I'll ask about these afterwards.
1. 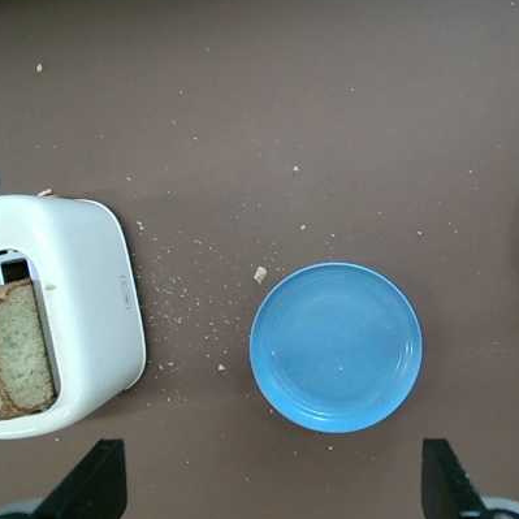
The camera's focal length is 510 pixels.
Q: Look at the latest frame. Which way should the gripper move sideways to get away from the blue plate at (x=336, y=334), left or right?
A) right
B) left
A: B
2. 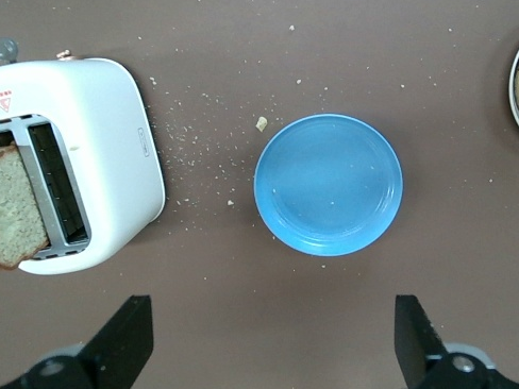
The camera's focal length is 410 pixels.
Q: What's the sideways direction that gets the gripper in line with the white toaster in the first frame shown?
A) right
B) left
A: B
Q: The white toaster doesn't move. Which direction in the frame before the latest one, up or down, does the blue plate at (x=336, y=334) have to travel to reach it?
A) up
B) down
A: A
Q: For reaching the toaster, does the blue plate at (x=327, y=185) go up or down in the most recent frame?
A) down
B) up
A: B
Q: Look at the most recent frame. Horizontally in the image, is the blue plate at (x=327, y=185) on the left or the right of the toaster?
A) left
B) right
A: B
